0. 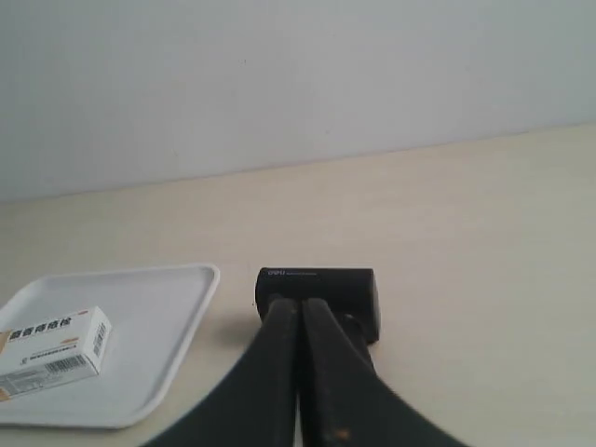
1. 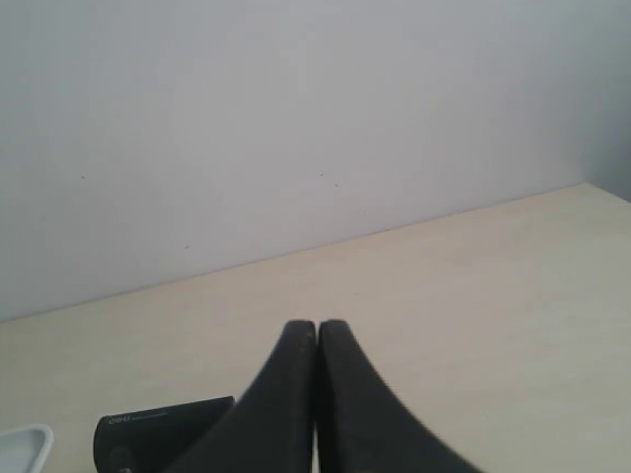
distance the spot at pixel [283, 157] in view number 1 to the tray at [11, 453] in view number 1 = 15.9 inches.
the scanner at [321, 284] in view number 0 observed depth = 13.8 inches.
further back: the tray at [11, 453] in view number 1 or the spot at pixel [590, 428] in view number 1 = The tray at [11, 453] in view number 1.
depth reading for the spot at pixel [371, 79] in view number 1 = 24.8 inches.
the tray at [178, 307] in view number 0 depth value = 18.7 inches.
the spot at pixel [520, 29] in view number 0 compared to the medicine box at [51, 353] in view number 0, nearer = The medicine box at [51, 353] in view number 0.
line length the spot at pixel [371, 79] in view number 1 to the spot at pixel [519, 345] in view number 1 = 13.4 inches.
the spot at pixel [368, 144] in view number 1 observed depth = 26.1 inches.
